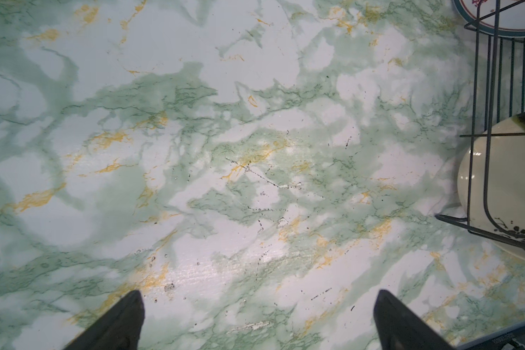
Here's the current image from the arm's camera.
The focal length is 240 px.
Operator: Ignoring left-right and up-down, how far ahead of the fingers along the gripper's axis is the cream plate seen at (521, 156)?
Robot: Around 8.4 in to go.
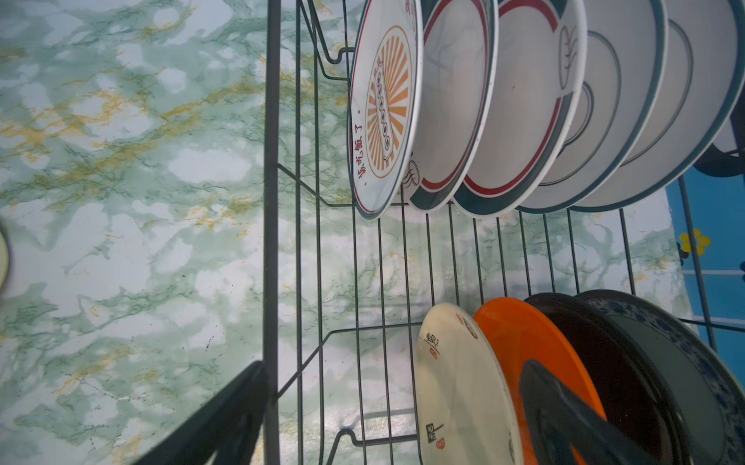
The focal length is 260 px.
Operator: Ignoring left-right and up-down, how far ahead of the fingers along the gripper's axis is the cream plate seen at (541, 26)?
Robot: Around 4.5 in to go.
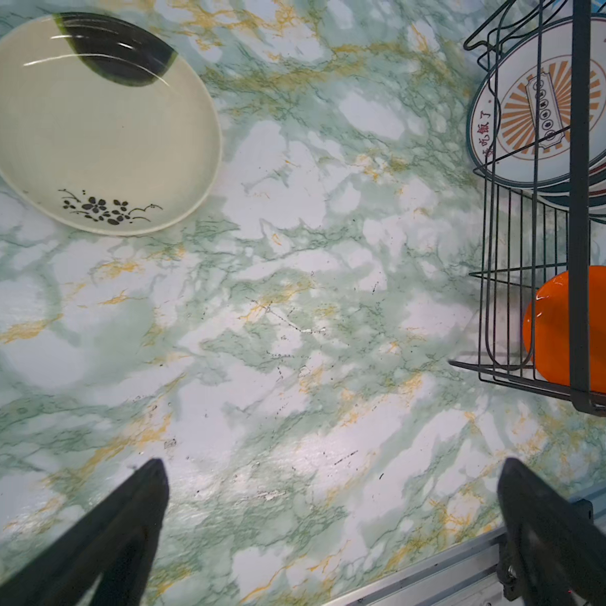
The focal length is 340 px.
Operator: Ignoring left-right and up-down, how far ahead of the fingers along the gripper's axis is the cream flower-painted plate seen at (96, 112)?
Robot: Around 8.8 in to go.
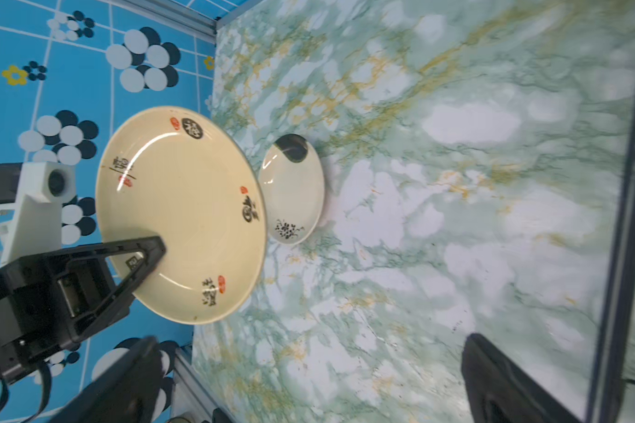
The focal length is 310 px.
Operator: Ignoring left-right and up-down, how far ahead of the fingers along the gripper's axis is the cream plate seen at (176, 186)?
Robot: Around 6.0 in to go.
